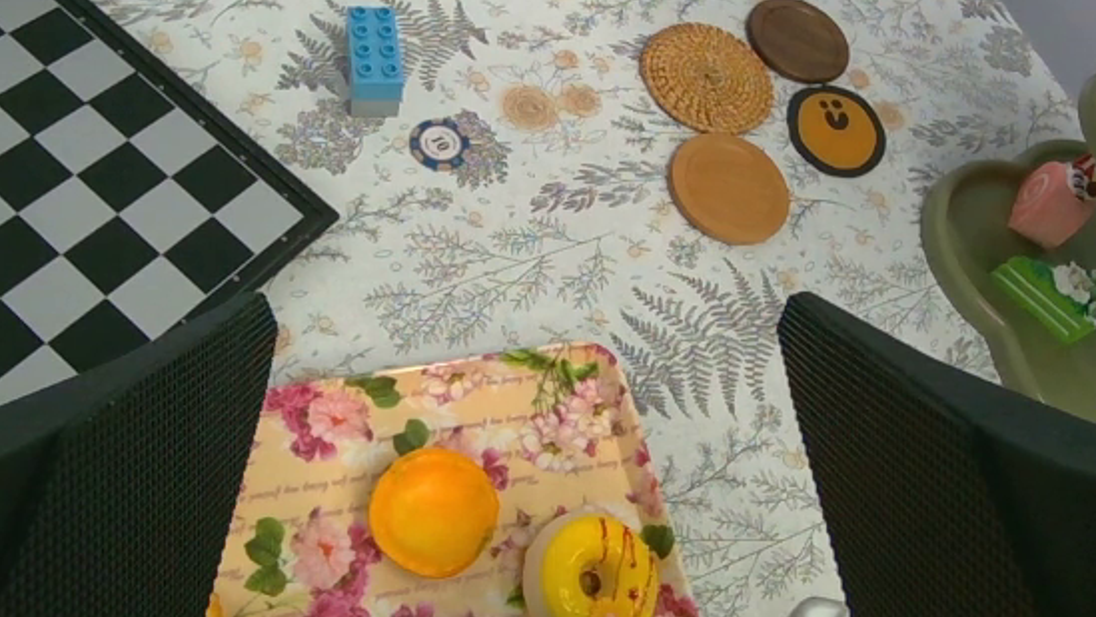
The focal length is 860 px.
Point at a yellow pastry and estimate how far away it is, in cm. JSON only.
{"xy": [589, 566], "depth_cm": 42.5}
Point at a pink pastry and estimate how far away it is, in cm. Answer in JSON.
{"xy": [1047, 216], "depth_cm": 63.5}
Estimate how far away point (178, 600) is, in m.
0.109
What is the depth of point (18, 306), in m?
0.438
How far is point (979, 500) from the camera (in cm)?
8.4
